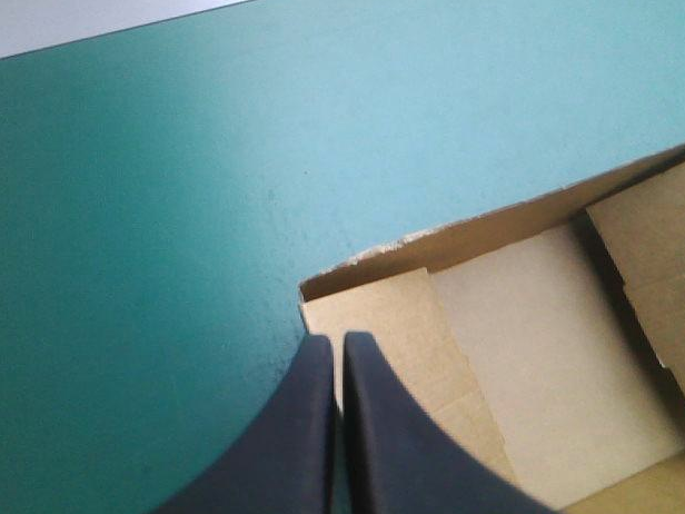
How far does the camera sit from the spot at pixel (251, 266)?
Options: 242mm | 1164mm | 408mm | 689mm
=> 408mm
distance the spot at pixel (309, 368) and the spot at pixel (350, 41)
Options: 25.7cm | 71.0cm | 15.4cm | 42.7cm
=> 42.7cm
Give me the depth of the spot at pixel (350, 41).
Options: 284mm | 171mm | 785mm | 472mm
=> 472mm
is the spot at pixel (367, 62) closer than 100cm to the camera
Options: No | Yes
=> Yes
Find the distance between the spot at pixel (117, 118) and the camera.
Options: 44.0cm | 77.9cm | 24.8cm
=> 44.0cm
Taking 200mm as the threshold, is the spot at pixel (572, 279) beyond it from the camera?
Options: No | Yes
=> Yes
